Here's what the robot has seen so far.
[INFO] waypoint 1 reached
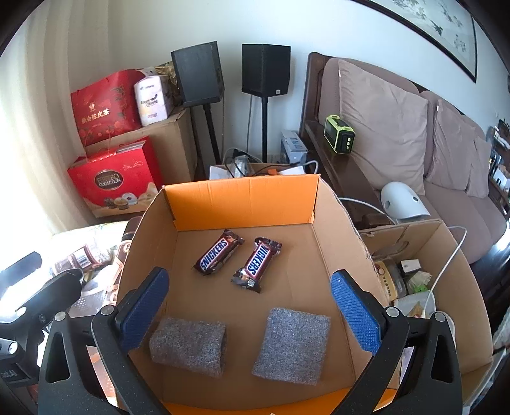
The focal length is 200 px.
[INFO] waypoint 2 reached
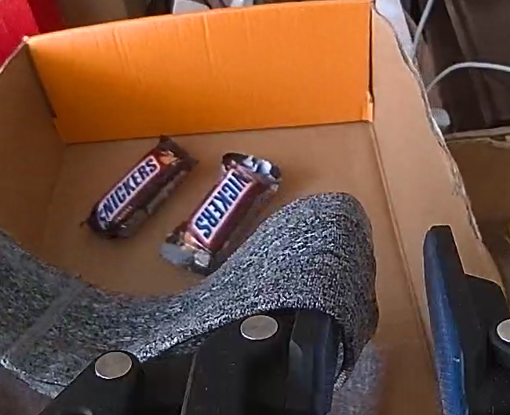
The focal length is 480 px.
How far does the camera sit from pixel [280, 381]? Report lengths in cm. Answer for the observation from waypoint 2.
7.8 centimeters
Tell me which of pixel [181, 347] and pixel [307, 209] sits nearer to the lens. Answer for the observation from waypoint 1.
pixel [181, 347]
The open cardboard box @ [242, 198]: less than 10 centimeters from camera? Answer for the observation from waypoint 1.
nope
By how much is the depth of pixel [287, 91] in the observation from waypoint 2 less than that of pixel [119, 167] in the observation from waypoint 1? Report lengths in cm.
17.3 centimeters
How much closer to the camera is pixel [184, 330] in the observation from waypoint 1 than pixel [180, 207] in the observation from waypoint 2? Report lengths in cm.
13.0 centimeters
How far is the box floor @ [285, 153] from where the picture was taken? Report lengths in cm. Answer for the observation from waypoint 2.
32.0 centimeters
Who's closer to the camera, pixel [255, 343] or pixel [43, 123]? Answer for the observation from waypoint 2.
pixel [255, 343]
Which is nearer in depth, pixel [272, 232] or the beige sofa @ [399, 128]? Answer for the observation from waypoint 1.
pixel [272, 232]
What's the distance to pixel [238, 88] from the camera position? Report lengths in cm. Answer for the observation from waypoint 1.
75.5 centimeters
